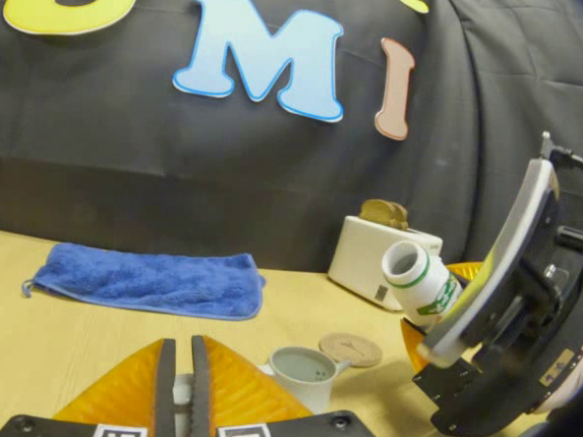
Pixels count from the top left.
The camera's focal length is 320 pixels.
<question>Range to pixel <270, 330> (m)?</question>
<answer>0.43</answer>
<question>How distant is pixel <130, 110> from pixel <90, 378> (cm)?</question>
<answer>54</answer>
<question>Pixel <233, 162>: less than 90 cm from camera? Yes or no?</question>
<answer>yes</answer>
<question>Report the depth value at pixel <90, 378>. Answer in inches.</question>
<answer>8</answer>
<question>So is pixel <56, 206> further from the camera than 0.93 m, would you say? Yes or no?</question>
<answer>no</answer>
